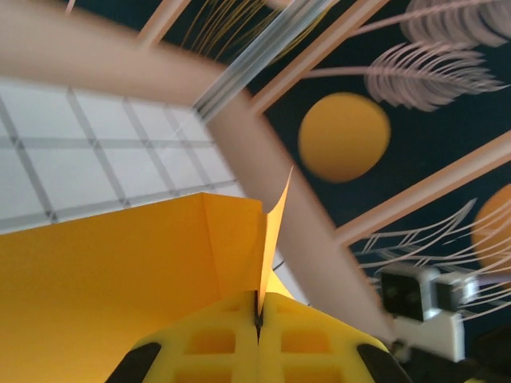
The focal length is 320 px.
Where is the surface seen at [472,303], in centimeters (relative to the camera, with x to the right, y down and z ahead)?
(40.0, 20.2, 57.3)

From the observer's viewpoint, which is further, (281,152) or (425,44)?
(281,152)

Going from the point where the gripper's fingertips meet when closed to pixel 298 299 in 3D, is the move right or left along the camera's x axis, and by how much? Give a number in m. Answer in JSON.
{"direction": "right", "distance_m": 0.089}

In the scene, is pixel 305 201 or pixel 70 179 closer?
pixel 70 179

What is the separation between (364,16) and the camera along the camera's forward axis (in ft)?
1.99

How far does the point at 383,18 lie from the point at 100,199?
0.59m

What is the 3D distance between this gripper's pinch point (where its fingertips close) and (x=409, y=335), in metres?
0.23

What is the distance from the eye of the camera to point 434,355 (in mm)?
245

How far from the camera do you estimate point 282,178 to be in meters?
0.72

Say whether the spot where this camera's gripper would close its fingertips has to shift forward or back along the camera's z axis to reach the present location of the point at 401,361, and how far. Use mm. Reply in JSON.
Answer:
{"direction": "forward", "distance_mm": 168}

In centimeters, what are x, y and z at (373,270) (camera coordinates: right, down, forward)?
(24.6, 16.0, 64.9)

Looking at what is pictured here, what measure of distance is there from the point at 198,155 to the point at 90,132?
0.22 meters

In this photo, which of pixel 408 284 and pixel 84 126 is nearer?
pixel 408 284

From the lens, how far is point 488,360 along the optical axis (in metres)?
0.27

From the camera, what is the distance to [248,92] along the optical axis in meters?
0.74

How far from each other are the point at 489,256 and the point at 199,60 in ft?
2.14

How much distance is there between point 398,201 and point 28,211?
596mm

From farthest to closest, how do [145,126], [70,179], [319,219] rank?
[319,219] → [145,126] → [70,179]

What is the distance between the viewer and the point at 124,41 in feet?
1.58

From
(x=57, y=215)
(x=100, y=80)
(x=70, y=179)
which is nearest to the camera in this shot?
(x=57, y=215)

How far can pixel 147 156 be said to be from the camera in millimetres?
527

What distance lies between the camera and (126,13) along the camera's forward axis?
0.44 meters

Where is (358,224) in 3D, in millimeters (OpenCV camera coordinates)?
(217, 65, 654)

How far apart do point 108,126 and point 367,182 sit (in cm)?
48.9

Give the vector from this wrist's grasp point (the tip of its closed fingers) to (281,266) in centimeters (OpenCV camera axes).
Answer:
(5.5, 11.7, 55.6)

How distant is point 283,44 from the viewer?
675mm

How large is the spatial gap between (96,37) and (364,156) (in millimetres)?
508
